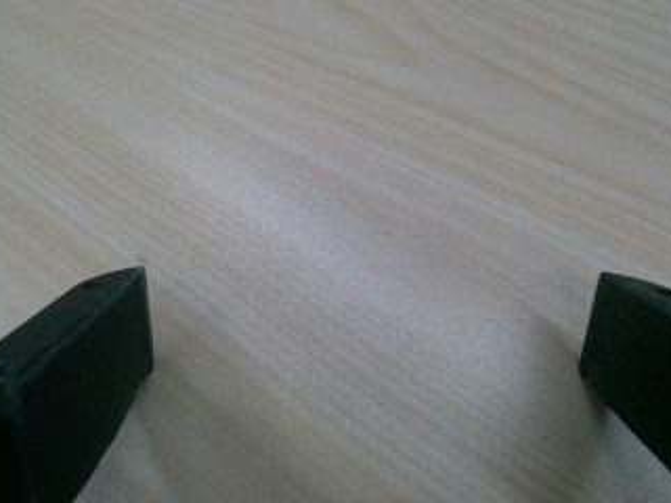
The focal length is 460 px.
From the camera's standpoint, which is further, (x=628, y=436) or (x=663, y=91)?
(x=663, y=91)

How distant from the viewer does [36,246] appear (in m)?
0.110

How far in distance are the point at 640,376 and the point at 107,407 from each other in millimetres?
83

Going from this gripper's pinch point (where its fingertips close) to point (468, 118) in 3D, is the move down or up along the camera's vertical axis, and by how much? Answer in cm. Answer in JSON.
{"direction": "up", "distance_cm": 4.5}

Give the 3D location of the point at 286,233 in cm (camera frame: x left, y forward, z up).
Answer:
(1.2, 11.3, 0.4)

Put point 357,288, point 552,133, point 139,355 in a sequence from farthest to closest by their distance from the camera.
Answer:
point 552,133 → point 357,288 → point 139,355

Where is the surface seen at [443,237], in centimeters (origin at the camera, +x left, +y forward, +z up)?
(-2.7, 11.4, 0.3)

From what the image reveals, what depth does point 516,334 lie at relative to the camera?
0.103 m

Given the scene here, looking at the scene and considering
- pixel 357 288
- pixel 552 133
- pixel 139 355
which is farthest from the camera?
pixel 552 133

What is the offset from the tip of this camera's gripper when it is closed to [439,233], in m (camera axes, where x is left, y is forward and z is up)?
(-0.021, 0.002, 0.011)

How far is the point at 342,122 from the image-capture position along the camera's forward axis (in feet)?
0.427

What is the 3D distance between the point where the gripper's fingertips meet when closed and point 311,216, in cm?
1.9

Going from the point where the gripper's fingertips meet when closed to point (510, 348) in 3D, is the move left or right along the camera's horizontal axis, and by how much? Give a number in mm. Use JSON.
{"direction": "right", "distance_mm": 33}

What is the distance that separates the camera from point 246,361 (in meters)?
0.098

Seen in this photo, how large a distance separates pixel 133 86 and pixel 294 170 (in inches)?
2.31

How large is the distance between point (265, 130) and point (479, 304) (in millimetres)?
74

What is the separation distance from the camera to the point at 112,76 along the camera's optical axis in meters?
0.137

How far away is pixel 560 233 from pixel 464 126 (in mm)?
40

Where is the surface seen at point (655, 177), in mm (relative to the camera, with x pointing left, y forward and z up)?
(-85, 124, 20)

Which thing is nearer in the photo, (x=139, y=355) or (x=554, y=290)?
(x=139, y=355)

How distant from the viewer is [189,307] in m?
0.103

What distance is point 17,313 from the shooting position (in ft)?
0.333

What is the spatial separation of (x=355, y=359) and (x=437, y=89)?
85 mm

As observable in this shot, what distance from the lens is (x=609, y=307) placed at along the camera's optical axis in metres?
0.079

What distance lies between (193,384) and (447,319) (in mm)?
58

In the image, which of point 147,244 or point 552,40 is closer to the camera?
point 147,244

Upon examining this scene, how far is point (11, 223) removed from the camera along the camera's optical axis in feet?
0.368
